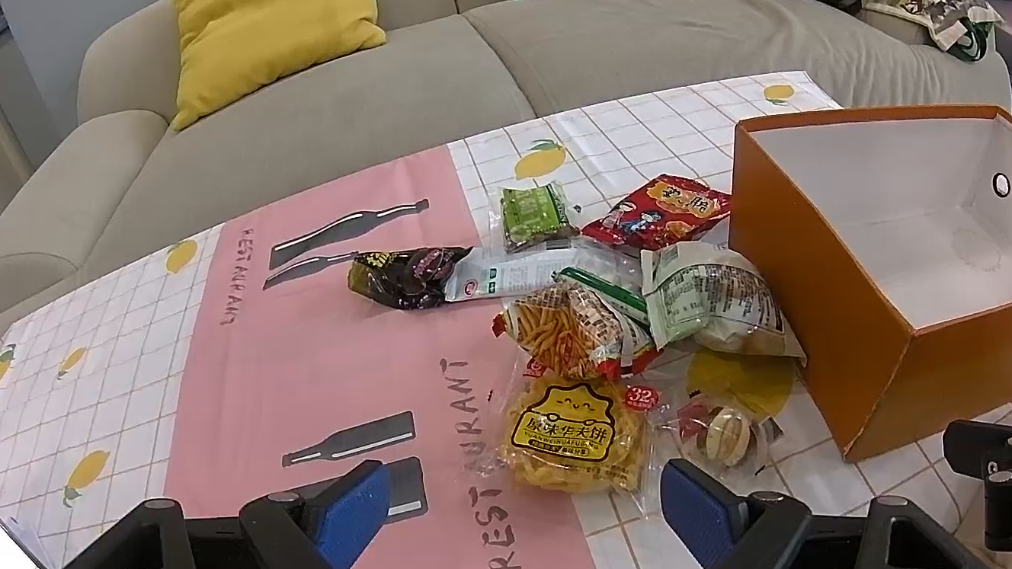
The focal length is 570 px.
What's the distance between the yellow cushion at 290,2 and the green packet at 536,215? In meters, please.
About 0.837 m, straight-line.

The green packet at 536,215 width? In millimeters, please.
53 mm, roughly.

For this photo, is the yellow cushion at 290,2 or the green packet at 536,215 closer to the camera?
That would be the green packet.

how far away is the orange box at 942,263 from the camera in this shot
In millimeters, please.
The depth is 385 mm.

